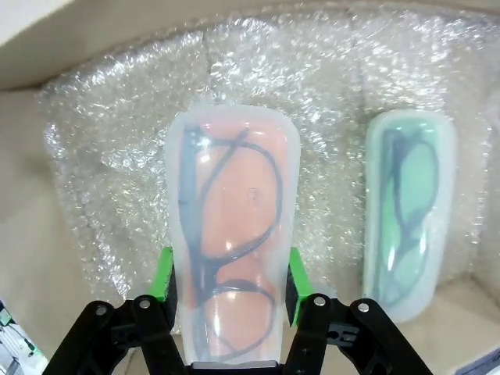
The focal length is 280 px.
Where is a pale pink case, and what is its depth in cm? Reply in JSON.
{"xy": [232, 235], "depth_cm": 13.2}
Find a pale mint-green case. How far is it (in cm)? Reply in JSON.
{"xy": [402, 226], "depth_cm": 16.6}
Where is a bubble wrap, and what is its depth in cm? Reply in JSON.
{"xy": [312, 78], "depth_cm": 16.4}
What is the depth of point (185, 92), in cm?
16.8
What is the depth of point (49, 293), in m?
0.15
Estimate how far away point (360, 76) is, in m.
0.16
